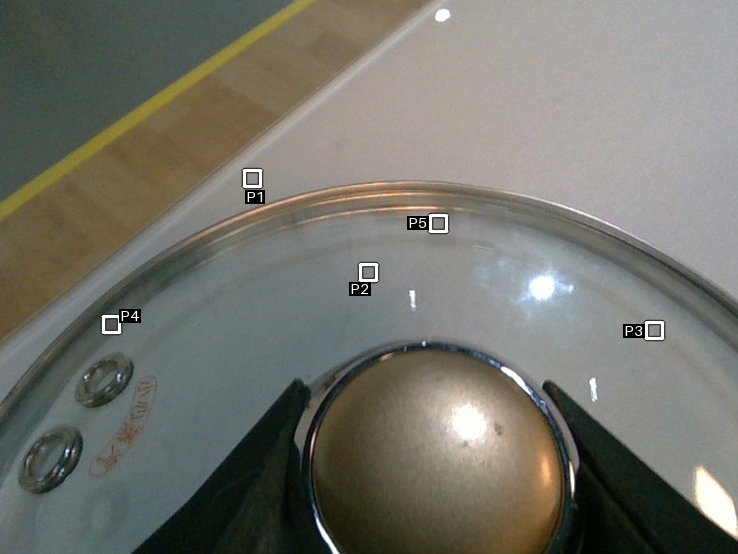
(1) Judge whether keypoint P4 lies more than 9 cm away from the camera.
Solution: Yes
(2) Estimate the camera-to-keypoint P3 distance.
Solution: Around 15.8 cm
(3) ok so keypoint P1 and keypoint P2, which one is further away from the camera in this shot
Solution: Keypoint P1
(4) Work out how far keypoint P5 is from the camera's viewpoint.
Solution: Around 18.7 cm
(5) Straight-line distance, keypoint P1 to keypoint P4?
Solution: Around 9.8 cm
